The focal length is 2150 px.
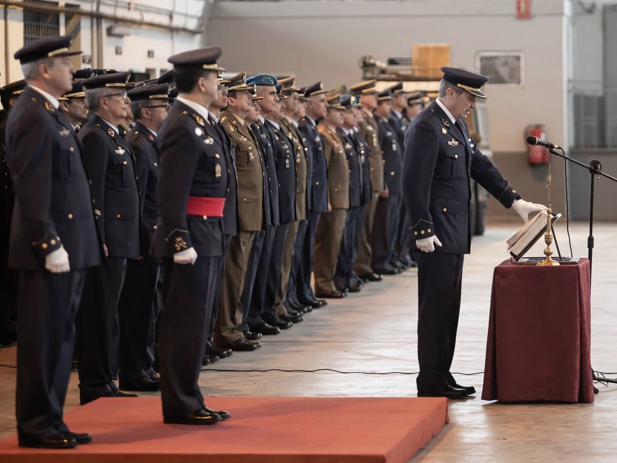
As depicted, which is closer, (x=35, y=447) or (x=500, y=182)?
(x=35, y=447)

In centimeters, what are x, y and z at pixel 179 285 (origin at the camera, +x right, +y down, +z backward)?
(-52, 22, -873)

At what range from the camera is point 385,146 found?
2091 cm

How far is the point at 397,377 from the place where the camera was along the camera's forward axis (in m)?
11.9

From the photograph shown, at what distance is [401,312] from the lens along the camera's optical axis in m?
16.6

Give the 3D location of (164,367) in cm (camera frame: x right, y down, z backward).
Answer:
(-58, 55, -873)

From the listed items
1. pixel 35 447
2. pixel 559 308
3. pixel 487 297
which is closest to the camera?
pixel 35 447

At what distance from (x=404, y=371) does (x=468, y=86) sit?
230 cm

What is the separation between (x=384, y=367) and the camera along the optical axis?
12498 mm

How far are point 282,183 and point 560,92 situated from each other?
1882 cm

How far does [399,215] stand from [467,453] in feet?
44.2

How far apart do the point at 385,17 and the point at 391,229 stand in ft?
43.8

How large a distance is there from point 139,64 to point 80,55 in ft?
12.2

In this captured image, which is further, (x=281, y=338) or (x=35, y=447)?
(x=281, y=338)

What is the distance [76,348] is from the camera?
10.9 m

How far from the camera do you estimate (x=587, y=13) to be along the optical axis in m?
35.2

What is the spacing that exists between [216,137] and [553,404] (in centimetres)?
237

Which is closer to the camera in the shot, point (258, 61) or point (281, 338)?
point (281, 338)

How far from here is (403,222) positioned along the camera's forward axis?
2268cm

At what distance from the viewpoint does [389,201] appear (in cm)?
2091

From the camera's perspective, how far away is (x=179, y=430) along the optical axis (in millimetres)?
8577

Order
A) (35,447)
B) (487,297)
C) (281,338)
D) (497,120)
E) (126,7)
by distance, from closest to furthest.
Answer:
(35,447) < (281,338) < (487,297) < (126,7) < (497,120)

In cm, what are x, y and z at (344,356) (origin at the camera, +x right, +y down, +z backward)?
(22, 77, -1320)
